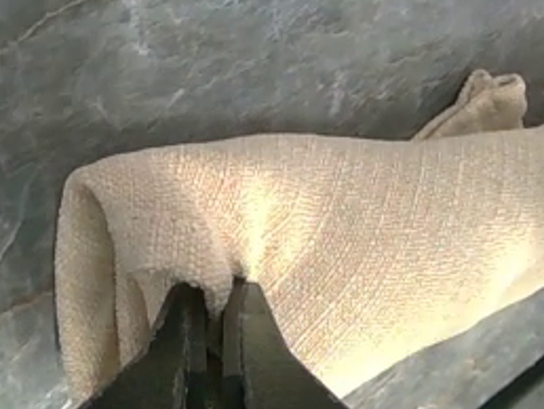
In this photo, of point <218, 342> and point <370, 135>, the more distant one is point <370, 135>.
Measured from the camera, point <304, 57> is 16.7 cm away.
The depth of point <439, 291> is 17.8 cm.
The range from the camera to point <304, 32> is 16.4 cm.
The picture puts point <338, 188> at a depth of 16.4 cm.
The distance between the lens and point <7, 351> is 14.6 cm.
